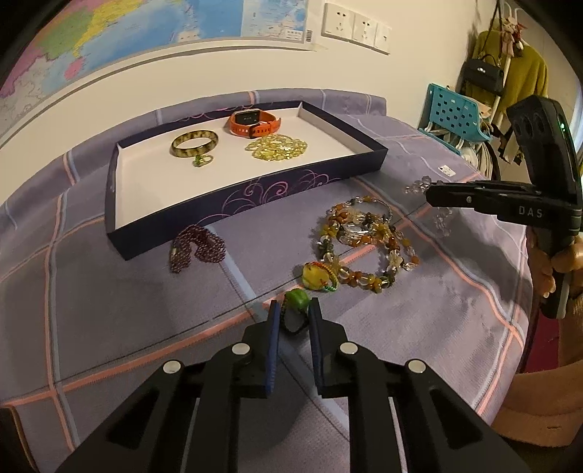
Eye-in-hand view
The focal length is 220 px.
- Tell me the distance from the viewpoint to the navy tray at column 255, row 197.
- About 179 mm
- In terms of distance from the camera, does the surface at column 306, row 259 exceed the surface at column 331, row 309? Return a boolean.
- True
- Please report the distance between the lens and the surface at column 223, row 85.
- About 299 mm
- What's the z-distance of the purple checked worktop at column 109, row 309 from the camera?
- About 112 mm
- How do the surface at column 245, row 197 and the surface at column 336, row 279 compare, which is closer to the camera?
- The surface at column 336, row 279
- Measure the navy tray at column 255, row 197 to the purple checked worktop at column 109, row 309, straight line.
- About 145 mm
